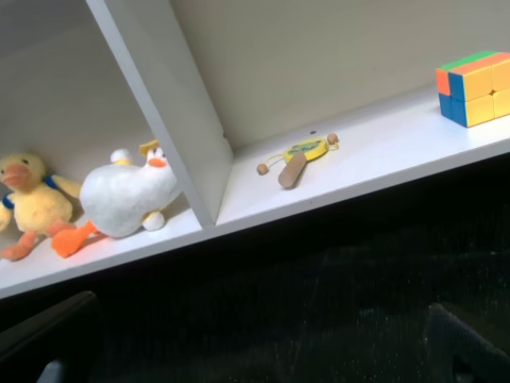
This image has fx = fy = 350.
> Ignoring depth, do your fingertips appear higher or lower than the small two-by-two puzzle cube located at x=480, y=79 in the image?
Lower.
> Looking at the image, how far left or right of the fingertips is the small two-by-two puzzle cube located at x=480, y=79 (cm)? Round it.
18 cm to the right.
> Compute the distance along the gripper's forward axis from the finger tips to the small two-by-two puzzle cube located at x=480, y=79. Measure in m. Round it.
0.24 m.
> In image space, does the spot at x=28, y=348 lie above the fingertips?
No.
